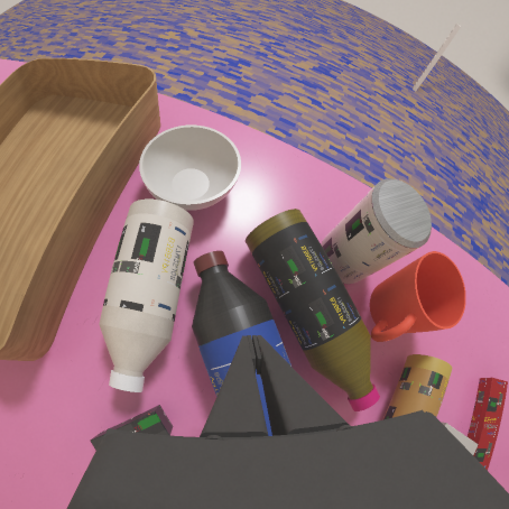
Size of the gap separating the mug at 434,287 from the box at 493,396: 175 mm
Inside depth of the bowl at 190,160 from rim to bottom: 44 mm
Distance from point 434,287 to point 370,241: 132 mm
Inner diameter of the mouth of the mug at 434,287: 73 mm
